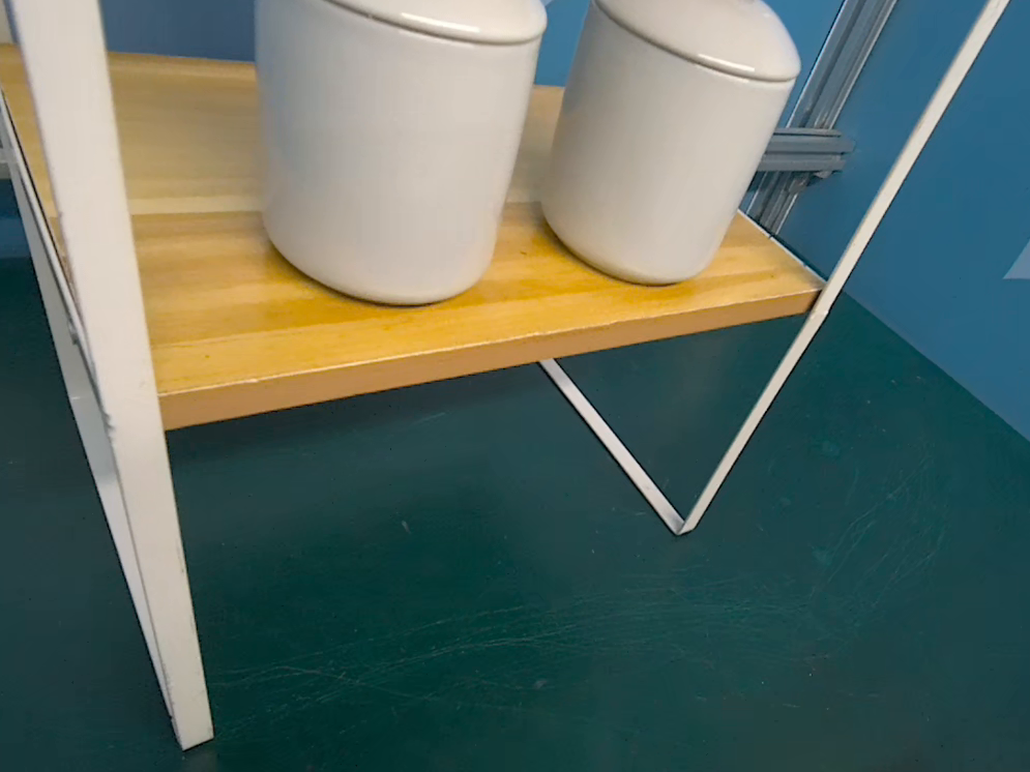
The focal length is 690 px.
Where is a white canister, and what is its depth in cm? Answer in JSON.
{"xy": [400, 9], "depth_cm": 15.7}
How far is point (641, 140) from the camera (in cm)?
22.6
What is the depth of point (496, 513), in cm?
38.6
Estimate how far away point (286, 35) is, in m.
0.17
